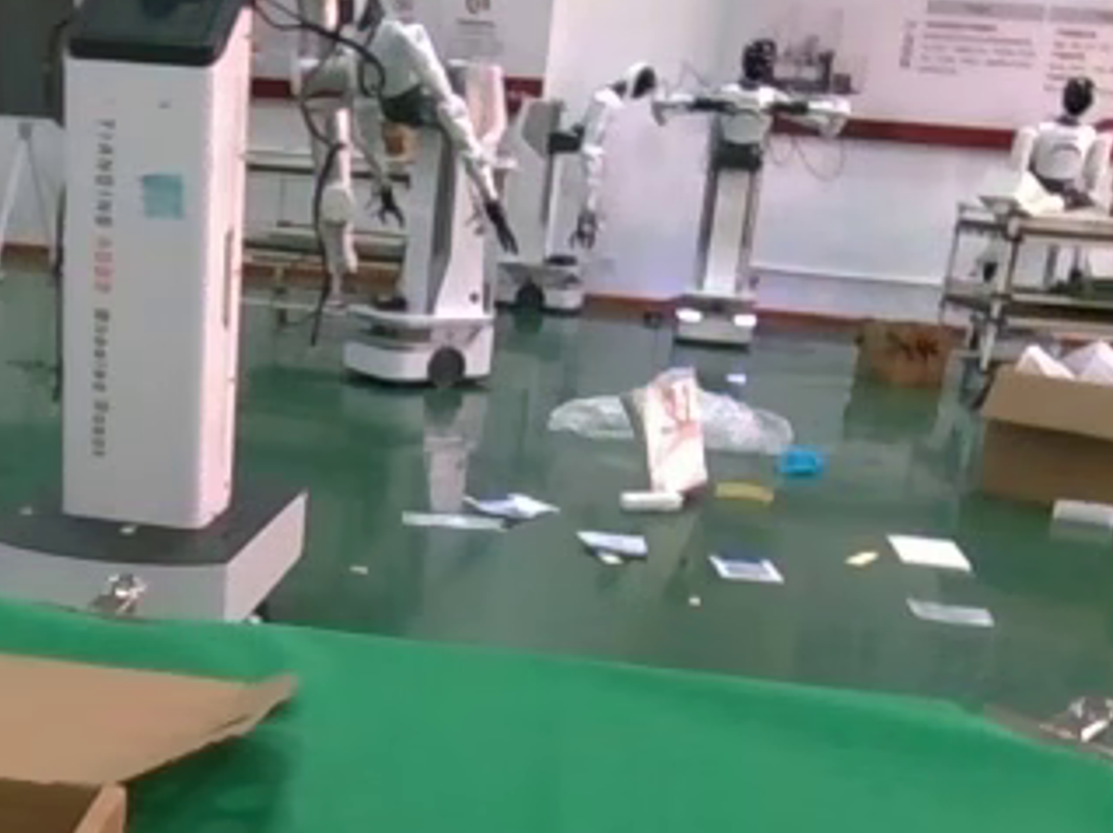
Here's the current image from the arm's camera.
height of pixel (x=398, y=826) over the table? Approximately 0.0 in.
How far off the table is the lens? Approximately 11.2 in.
